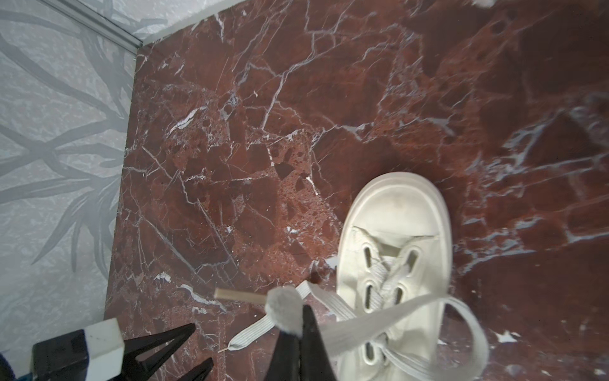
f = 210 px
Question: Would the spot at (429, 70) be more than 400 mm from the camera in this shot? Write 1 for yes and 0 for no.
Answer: 0

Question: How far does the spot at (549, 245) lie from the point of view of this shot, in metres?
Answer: 0.174 m

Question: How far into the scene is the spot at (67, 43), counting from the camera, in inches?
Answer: 18.6 in

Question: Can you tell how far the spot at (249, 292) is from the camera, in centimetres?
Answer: 31.3 cm

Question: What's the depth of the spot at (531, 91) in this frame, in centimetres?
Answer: 18.6 cm

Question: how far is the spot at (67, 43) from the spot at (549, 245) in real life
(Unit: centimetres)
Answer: 84.3 cm

